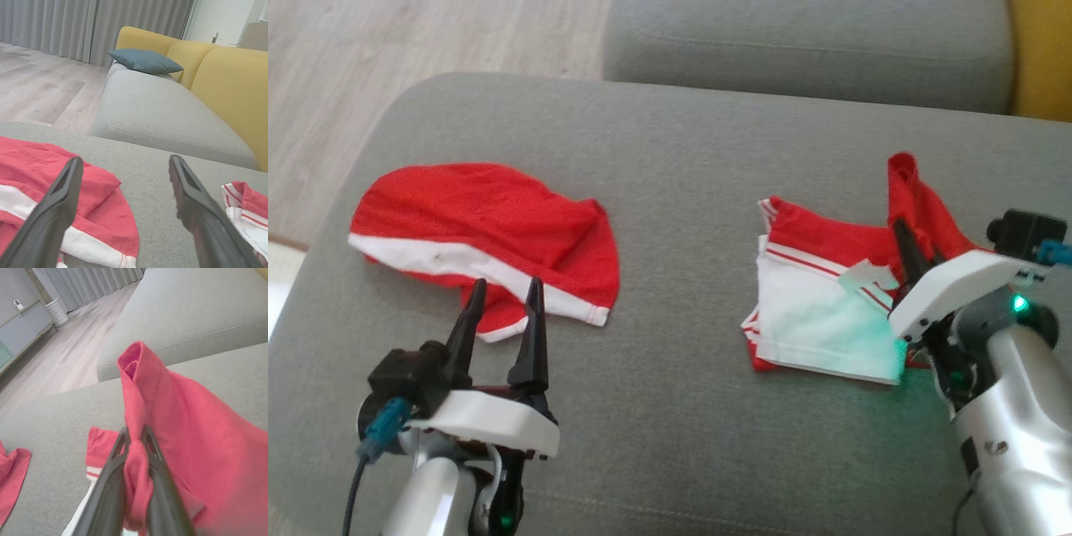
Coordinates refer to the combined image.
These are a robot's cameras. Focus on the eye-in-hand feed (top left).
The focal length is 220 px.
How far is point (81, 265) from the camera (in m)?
0.219
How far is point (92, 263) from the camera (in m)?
0.223
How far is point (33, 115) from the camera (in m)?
1.372
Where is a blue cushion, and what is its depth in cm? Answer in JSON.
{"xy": [147, 60], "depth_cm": 169.5}
